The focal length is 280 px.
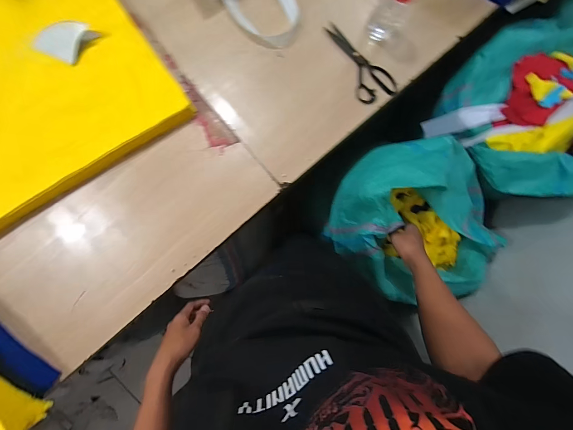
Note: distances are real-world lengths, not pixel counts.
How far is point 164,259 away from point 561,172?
95.5cm

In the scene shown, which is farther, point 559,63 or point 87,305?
point 559,63

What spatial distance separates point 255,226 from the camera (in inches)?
42.12

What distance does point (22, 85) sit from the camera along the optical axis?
0.551 metres

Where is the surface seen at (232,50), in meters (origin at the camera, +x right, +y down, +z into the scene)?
(-0.122, -0.370, 0.641)

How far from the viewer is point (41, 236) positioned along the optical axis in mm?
590

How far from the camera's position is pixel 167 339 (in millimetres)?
538

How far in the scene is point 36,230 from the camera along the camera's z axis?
0.588 meters

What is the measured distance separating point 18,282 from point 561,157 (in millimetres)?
1247

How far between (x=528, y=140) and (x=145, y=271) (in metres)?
0.963

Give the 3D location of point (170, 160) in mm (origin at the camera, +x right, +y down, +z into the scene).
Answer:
(-253, -118, 619)

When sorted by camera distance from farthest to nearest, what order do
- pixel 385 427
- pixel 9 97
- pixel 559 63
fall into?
pixel 559 63 → pixel 9 97 → pixel 385 427

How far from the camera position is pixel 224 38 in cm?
64.0

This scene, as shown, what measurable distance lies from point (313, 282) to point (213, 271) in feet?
1.341

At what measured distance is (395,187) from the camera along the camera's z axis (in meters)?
0.554

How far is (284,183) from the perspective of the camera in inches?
25.39

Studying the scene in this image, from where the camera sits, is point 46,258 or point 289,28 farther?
point 289,28

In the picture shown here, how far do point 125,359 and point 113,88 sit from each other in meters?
1.205

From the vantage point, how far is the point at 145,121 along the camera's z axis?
0.583 metres

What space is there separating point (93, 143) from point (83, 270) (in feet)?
0.860

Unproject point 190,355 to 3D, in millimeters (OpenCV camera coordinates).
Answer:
(-173, 253, 511)

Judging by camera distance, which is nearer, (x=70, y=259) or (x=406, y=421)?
(x=406, y=421)

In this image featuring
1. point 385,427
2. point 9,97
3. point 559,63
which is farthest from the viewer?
point 559,63
